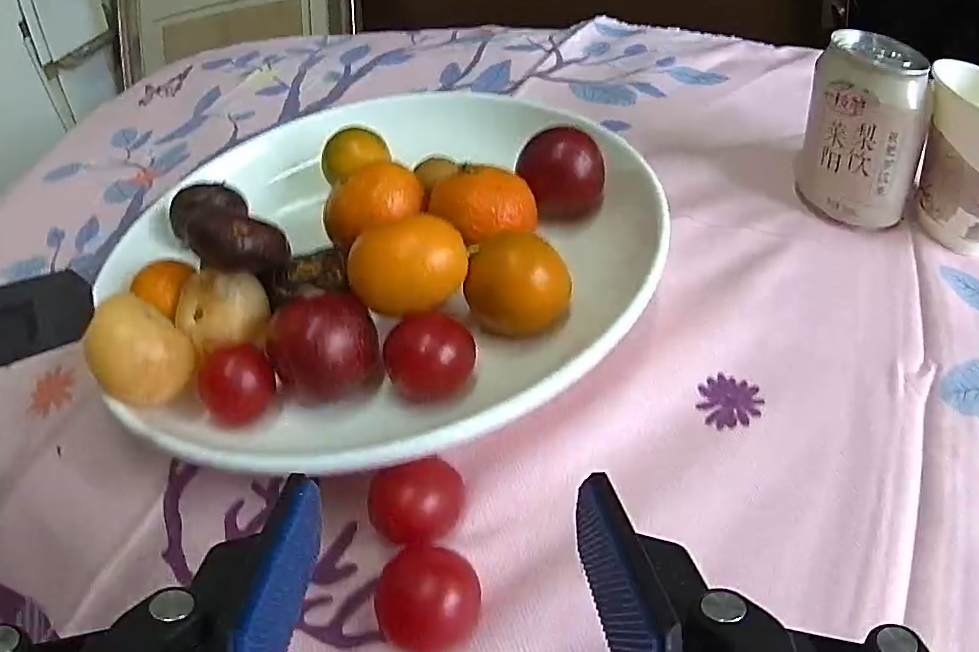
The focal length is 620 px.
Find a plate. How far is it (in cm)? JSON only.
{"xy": [616, 253], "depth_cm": 24.0}
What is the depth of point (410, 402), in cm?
21.2
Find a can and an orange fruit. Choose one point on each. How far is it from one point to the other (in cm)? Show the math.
Can: at (872, 82), depth ≈ 21.3 cm
Orange fruit: at (405, 267), depth ≈ 19.9 cm
Gap in the image plane ≈ 22.4 cm
Depth gap = 21.3 - 19.9 = 1.4 cm
Total distance = sqrt(gap in the image plane^2 + depth gap^2) = sqrt(22.4^2 + 1.4^2) = 22.4 cm
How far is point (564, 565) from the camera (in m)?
0.174
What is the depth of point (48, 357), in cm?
27.3
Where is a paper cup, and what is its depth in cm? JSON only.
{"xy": [960, 158], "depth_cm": 20.8}
